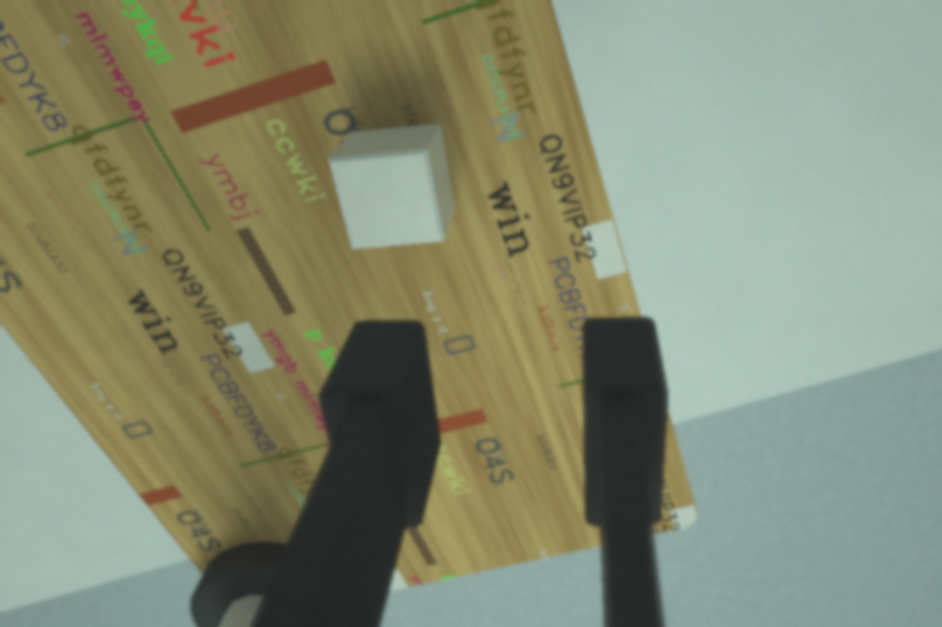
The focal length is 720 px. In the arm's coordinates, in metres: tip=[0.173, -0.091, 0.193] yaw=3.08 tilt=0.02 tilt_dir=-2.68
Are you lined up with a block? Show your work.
Block: at (394, 186)
Spot straight below the gripper: (540, 71)
Offset right in the picture ≈ -0.054 m
Offset up in the picture ≈ -0.032 m
Picture right, in the arm's axes = (cos(yaw), sin(yaw)) = (cos(3.08), sin(3.08)) = (-0.998, 0.062)
Picture up, in the arm's axes = (-sin(yaw), cos(yaw)) = (-0.062, -0.998)
Move = offset right × picture right + offset up × picture up = -0.054 × (-0.998, 0.062) + (-0.032) × (-0.062, -0.998) = (0.056, 0.029) m
Goal = tip + move = (0.173, -0.091) + (0.056, 0.029) = (0.229, -0.062) m
Length of the move = √(0.056² + 0.029²) = 0.063 m
Lined up (within 0.02 m)? 0.063 ≥ 0.02, so no
